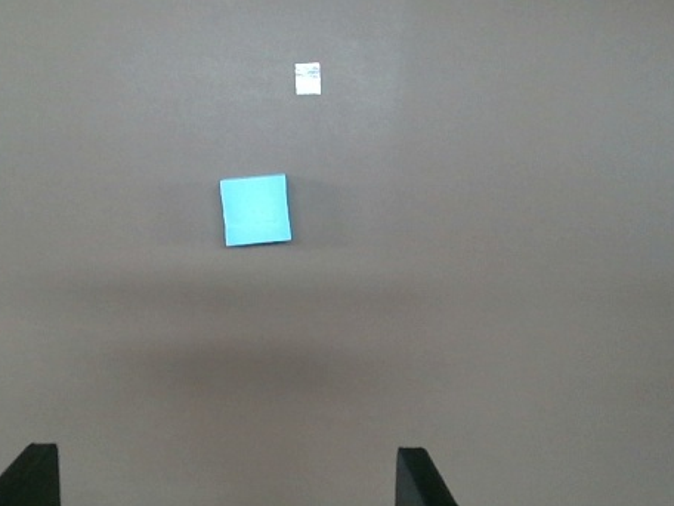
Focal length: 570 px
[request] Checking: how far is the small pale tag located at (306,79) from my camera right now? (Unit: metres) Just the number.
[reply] 0.555
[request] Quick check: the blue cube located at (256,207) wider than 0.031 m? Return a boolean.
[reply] true
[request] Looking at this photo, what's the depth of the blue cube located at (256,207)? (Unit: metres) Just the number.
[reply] 0.551
